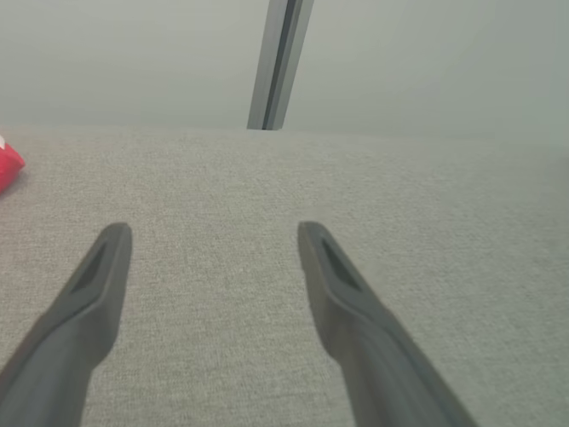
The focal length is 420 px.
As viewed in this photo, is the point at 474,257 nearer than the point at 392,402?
No

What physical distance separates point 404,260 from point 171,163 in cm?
18.0

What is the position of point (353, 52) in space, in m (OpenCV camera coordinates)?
(0.117, -0.275, 0.719)

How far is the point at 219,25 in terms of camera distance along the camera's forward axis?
0.614 metres

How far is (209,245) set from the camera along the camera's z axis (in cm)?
24.5

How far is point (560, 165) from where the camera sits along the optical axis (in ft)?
1.647

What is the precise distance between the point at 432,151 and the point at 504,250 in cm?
17.1

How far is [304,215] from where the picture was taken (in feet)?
0.949

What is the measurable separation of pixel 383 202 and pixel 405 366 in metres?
0.266

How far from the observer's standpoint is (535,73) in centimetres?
84.9

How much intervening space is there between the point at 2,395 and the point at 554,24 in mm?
975

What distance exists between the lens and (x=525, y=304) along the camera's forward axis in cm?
26.6

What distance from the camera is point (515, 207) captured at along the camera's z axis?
37.0cm

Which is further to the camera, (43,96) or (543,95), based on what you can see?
(543,95)

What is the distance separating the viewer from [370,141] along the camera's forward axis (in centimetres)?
44.6

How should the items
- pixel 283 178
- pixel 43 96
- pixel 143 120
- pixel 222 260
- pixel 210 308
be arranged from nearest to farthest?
pixel 210 308 → pixel 222 260 → pixel 283 178 → pixel 43 96 → pixel 143 120

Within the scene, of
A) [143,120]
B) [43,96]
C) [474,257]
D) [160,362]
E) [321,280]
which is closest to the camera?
[321,280]

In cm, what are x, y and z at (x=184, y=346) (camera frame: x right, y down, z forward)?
(-4.5, 5.9, 18.9)

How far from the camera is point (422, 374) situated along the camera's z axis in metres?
0.070

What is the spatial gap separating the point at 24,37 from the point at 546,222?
0.654 meters

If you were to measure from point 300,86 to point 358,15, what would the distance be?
5.73 inches

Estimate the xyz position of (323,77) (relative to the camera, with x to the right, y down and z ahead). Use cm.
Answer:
(6.8, -23.7, 73.3)

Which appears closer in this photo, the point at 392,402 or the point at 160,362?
the point at 392,402
